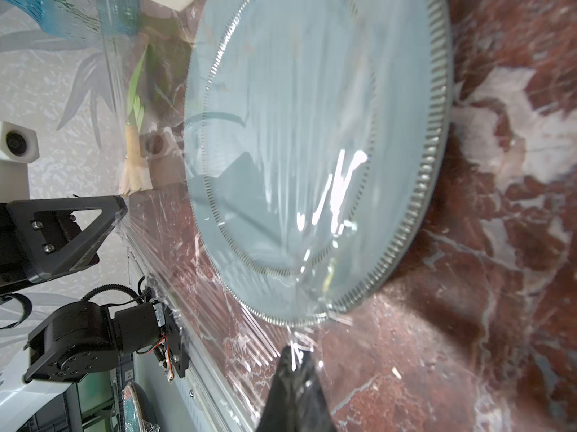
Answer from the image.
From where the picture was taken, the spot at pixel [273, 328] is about 19.0 cm away.
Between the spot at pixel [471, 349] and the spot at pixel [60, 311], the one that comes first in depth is the spot at pixel [471, 349].
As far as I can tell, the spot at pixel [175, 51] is 29.0 cm from the camera.
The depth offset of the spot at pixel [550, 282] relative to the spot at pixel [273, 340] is -11.5 cm.
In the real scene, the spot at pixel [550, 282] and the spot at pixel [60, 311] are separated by 47.9 cm, point to point.
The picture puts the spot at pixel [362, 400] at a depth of 13.4 cm.
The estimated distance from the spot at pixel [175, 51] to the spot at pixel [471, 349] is 36.6 cm.
